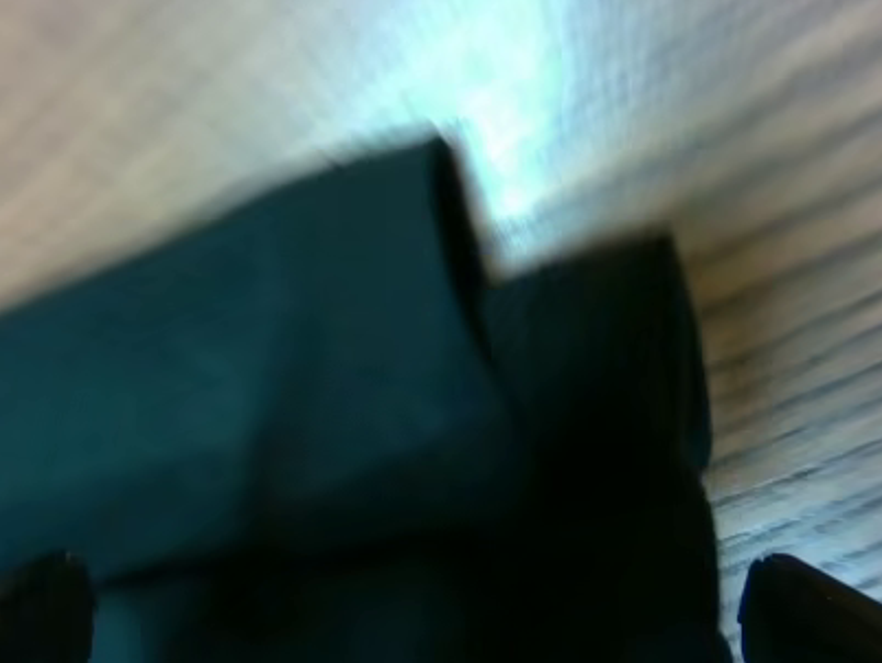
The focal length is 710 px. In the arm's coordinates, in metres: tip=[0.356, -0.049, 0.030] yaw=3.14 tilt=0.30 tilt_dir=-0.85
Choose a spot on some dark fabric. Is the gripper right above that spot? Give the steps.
Dark fabric: at (356, 453)
Spot straight below the gripper: (457, 475)
Gap right in the picture ≈ -0.020 m
Gap up in the picture ≈ 0.002 m
Picture right, in the arm's axes = (cos(yaw), sin(yaw)) = (cos(3.14), sin(3.14)) = (-1.000, 0.002)
Picture up, in the arm's axes = (-sin(yaw), cos(yaw)) = (-0.002, -1.000)
Move = gap right × picture right + gap up × picture up = -0.020 × (-1.000, 0.002) + 0.002 × (-0.002, -1.000) = (0.020, -0.002) m
New position = tip + move = (0.356, -0.049) + (0.020, -0.002) = (0.376, -0.051) m
Distance to move = √(0.020² + (-0.002)²) = 0.02010 m
Lined up (within 0.02 m)? 0.02010 ≥ 0.02, so no
